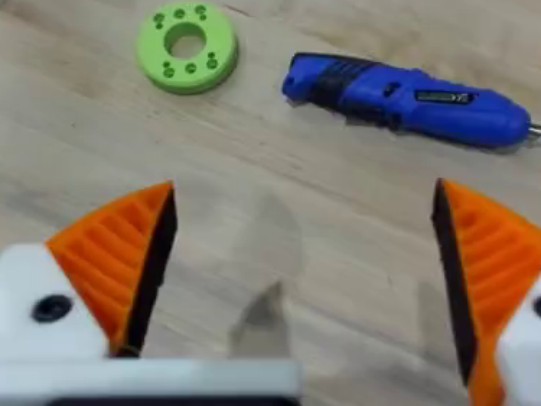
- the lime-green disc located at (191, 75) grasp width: 8.8 centimetres
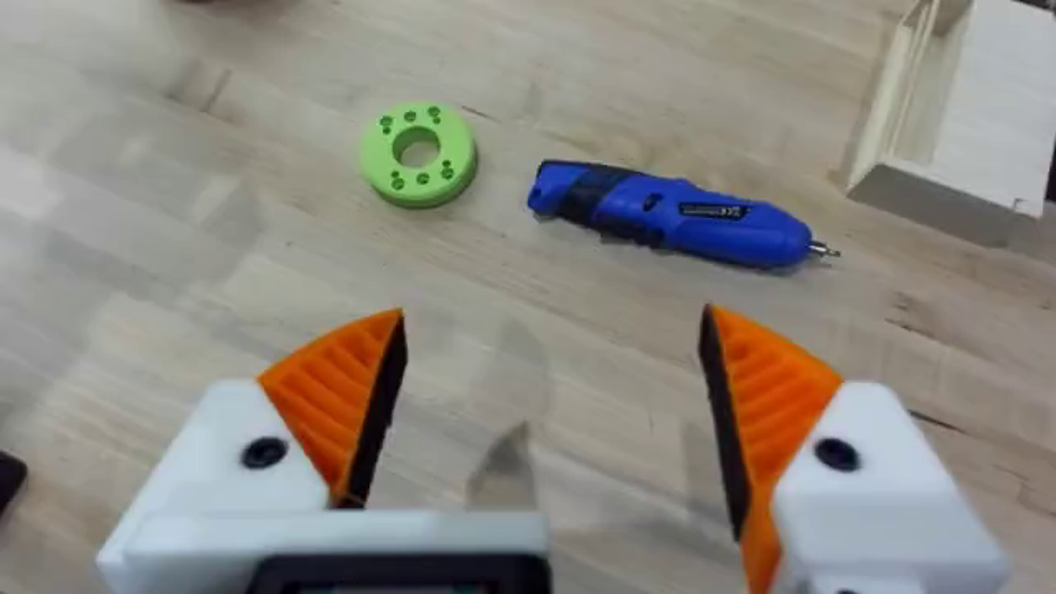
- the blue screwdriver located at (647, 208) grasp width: 4.9 centimetres
